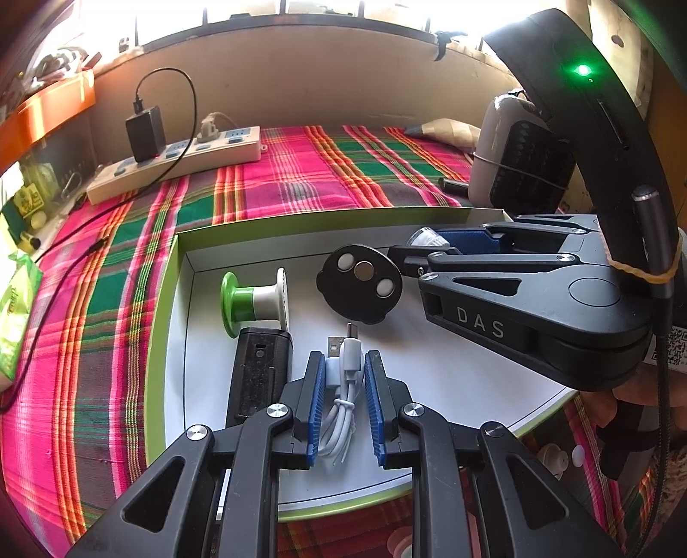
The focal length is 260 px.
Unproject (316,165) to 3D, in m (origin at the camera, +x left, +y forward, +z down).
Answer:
(0.030, 0.275, -0.143)

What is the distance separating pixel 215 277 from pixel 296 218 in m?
0.065

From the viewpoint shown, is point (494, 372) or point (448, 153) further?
point (448, 153)

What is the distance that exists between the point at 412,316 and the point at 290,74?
46.0 centimetres

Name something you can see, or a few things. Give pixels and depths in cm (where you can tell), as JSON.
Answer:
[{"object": "round black disc", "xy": [361, 290], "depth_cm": 14.0}, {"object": "black block", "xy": [258, 378], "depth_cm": 10.0}, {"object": "flat box", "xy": [172, 301], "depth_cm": 11.8}, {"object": "bundled white cable", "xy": [344, 386]}]

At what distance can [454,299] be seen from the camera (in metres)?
0.084

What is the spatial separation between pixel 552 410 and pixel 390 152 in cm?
34.4

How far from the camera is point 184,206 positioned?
0.210 meters

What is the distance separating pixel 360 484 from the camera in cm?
9.4

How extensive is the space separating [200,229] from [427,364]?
0.149m

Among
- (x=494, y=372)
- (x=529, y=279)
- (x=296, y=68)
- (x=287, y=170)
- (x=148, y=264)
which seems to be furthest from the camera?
(x=296, y=68)

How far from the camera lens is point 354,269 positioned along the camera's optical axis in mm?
141

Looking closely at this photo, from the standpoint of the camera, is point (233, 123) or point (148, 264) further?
point (233, 123)

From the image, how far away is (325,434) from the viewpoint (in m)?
0.104

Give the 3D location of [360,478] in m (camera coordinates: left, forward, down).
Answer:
(-0.008, 0.096, 0.083)

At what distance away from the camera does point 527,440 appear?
105 mm

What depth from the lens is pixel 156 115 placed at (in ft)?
0.688

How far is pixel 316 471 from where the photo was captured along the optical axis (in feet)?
0.317
